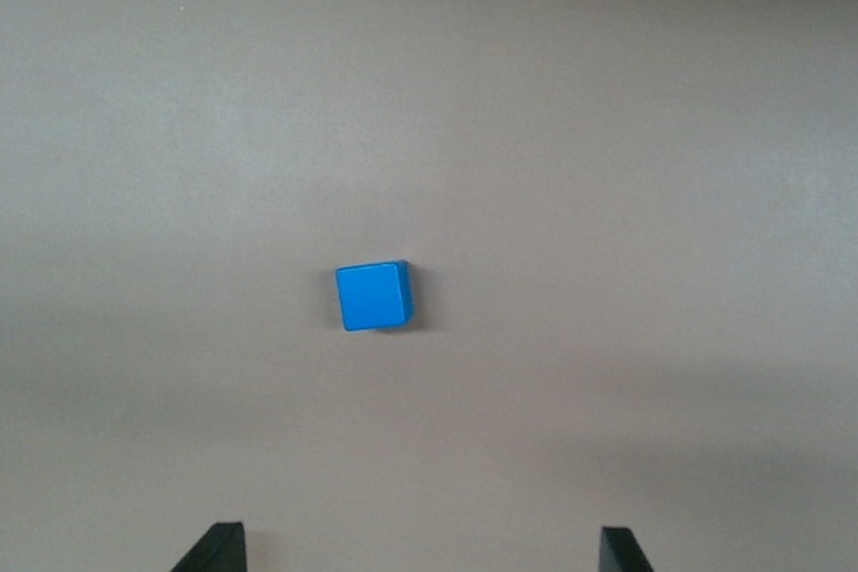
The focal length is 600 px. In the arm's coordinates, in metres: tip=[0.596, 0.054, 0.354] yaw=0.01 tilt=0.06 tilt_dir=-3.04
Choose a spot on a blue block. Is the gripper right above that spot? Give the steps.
Blue block: at (376, 297)
Where the gripper would land: (475, 341)
Offset right in the image ~ -0.073 m
Offset up in the image ~ 0.043 m
Image right, in the arm's axes = (cos(yaw), sin(yaw)) = (cos(0.01), sin(0.01)) = (1.000, 0.010)
Image up, in the arm's axes = (-sin(yaw), cos(yaw)) = (-0.010, 1.000)
Move = offset right * image right + offset up * image up = -0.073 * (1.000, 0.010) + 0.043 * (-0.010, 1.000) = (-0.073, 0.042) m
New position = tip + move = (0.596, 0.054) + (-0.073, 0.042) = (0.523, 0.096) m
Length of the move = sqrt((-0.073)**2 + 0.042**2) = 0.084 m
Lined up (within 0.02 m)? 0.084 >= 0.02, so no
